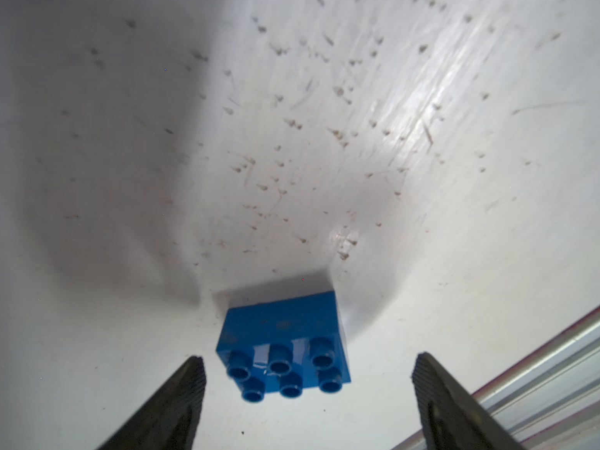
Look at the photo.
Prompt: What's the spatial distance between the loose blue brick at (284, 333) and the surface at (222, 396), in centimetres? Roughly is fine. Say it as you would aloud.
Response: nine centimetres

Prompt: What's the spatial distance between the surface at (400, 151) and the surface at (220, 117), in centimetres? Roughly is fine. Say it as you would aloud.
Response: five centimetres

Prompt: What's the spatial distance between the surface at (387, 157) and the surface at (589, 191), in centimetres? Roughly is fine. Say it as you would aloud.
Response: seven centimetres

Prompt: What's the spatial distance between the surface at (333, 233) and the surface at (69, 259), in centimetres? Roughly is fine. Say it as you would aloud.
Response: ten centimetres

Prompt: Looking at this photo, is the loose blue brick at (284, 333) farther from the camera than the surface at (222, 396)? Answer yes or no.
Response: no

